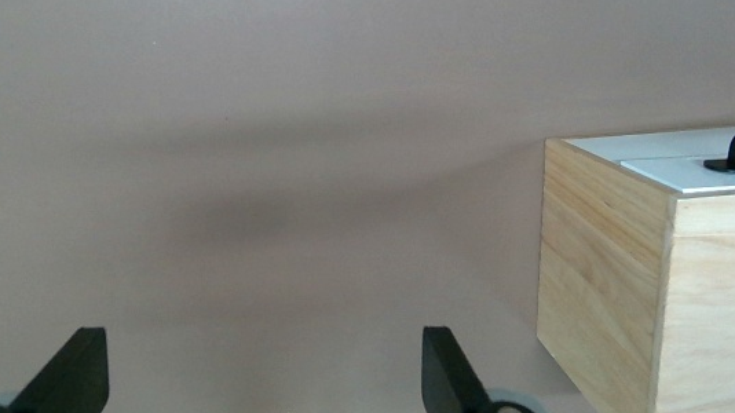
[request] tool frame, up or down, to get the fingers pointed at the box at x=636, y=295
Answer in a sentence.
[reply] For pointing at the box at x=636, y=295, the required vertical shift in the end effector's frame is down.
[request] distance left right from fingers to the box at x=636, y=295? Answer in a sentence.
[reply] Measured sideways from the fingers, the position of the box at x=636, y=295 is 303 millimetres right.
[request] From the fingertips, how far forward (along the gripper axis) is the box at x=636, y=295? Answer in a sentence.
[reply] The gripper's remaining advance to be level with the box at x=636, y=295 is 289 millimetres.
